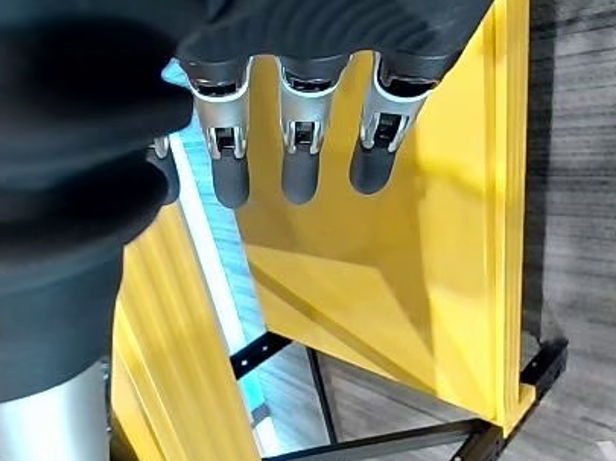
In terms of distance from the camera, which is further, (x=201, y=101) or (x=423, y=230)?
(x=423, y=230)

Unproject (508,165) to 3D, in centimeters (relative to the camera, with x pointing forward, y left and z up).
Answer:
(46.0, -18.4, 5.8)

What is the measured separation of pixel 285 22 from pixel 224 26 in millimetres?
12

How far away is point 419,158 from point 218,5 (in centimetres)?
45.5

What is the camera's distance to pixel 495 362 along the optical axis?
1.804 ft

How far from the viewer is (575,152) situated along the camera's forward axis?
604mm

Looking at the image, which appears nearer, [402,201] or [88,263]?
[88,263]

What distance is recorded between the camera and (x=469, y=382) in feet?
1.91

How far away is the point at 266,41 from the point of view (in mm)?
97

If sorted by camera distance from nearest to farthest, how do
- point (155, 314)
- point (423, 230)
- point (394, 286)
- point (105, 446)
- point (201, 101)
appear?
1. point (105, 446)
2. point (201, 101)
3. point (155, 314)
4. point (423, 230)
5. point (394, 286)

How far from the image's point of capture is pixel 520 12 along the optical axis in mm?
434

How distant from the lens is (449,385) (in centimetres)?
60.8

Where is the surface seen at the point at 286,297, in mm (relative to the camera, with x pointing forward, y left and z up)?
(788, 35, -113)

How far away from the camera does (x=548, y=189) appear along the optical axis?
2.092ft

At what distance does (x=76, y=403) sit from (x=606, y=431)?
2.728ft

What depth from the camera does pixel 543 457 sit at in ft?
2.60

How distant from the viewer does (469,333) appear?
55.3 cm

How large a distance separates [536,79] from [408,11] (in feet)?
1.95

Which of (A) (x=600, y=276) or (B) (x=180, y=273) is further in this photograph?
(A) (x=600, y=276)

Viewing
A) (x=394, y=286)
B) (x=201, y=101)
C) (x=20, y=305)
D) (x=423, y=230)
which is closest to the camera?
(x=20, y=305)

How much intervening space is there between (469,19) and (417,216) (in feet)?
1.46

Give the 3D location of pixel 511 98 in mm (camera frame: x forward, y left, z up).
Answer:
(444, -177, 114)

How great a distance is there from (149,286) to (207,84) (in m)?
0.11
